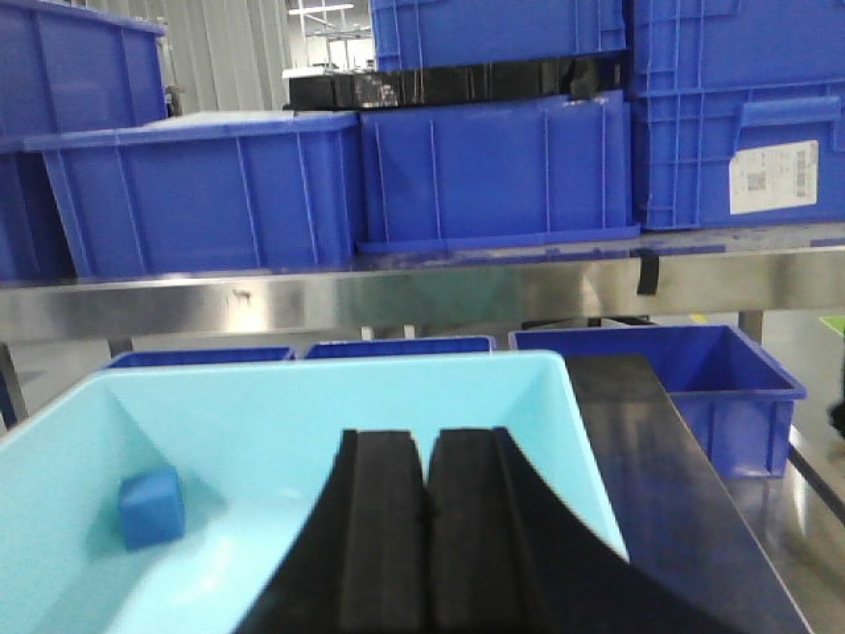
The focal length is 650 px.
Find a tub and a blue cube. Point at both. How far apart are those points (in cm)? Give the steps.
Tub: at (332, 371), depth: about 43.0 cm
Blue cube: at (149, 505), depth: about 41.2 cm
Difference across the image: about 13.8 cm
Depth difference = 43.0 - 41.2 = 1.8 cm
Distance = sqrt(difference across the image^2 + depth difference^2) = sqrt(13.8^2 + 1.8^2) = 13.9 cm
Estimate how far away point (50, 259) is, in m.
0.789
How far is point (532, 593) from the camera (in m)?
0.073
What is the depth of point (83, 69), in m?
0.858
